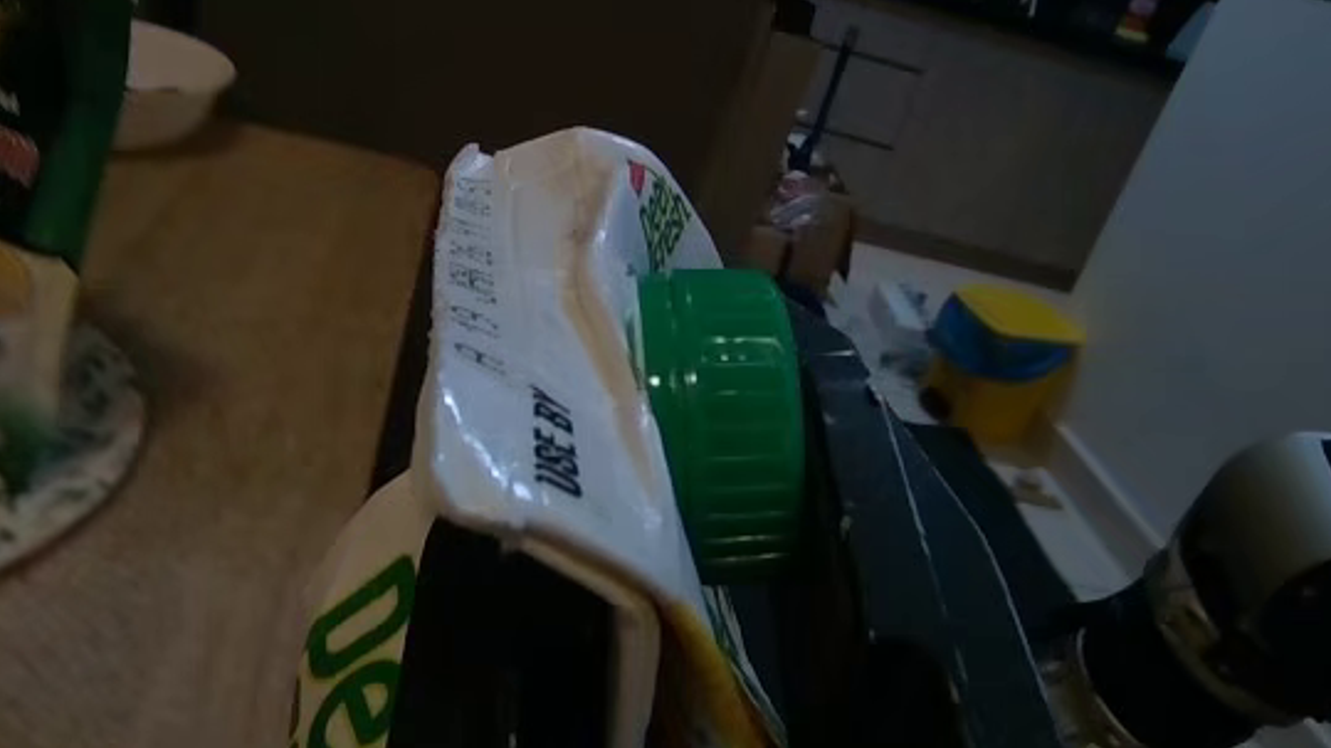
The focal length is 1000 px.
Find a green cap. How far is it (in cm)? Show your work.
Pixel: (724, 413)
Edge pixels: (710, 269), (745, 580)
Apparent span = sqrt((745 - 710)**2 + (580 - 269)**2) = 313 px
Physical span ~ 2.5 cm
Distance from the camera = focal length * physical span / apparent span = 1000 * 2.5 / 313 = 8.0 cm
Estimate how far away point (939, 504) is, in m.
0.07
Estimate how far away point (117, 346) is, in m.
0.40
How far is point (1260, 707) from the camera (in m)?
0.30
